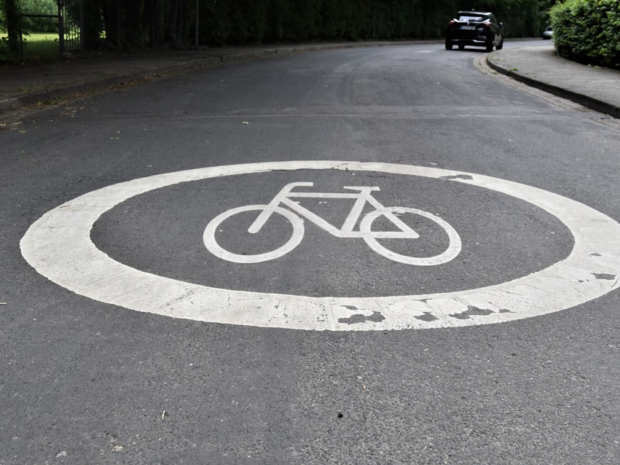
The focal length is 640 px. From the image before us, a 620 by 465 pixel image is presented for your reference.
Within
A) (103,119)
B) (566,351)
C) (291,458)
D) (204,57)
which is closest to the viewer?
(291,458)

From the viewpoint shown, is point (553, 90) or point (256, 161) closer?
point (256, 161)

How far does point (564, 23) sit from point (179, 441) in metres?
23.6

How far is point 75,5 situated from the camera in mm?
18825

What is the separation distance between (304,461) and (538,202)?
3994 millimetres

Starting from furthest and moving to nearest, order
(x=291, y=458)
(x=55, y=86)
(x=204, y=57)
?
1. (x=204, y=57)
2. (x=55, y=86)
3. (x=291, y=458)

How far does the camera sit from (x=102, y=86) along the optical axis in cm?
1368

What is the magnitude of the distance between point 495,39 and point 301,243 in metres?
30.3

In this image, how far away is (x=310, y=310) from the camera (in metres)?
3.51

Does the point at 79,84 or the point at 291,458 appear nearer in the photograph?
the point at 291,458

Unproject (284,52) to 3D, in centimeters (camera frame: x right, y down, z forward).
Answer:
(-108, -759, 2718)

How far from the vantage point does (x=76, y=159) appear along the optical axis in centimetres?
700

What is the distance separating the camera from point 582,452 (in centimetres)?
240

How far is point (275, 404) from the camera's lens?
8.77 feet

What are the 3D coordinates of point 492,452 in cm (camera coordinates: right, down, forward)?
(68, 82, 239)

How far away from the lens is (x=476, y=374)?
2.91m

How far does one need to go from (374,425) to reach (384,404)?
15cm

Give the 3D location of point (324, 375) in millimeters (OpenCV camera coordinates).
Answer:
(66, 641, 2886)

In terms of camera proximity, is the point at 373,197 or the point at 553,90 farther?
the point at 553,90

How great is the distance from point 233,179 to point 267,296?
268 cm

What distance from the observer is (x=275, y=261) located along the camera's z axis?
166 inches

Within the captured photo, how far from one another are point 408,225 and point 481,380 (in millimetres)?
2162

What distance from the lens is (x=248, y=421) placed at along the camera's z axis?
8.38 feet
